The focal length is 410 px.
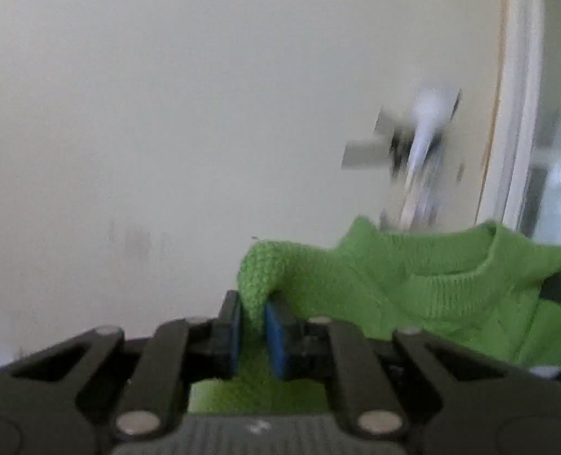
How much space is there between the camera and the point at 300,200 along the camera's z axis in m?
0.651

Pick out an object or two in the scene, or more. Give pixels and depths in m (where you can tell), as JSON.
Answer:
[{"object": "green knitted sweater", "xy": [413, 288]}, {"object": "cream wall", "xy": [138, 74], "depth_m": 0.489}]

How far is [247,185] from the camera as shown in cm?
60.4

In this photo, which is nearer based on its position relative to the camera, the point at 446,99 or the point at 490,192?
the point at 446,99

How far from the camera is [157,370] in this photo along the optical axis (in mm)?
75

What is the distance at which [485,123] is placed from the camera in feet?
2.712

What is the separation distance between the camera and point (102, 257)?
1.734 ft

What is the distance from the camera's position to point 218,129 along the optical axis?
0.561 m

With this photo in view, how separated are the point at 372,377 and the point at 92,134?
0.508m

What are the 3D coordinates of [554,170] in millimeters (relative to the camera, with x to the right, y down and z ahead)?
(618, -117, 755)

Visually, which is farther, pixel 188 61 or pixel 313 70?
pixel 313 70

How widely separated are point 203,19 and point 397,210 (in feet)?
1.595

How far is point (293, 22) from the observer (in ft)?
1.863

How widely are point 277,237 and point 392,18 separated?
0.444m

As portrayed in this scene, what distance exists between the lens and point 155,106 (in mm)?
512

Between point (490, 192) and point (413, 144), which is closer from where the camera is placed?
point (413, 144)

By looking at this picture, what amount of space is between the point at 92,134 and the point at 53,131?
2.12 inches

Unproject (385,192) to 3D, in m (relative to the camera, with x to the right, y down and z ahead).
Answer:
(0.194, -0.063, 0.731)
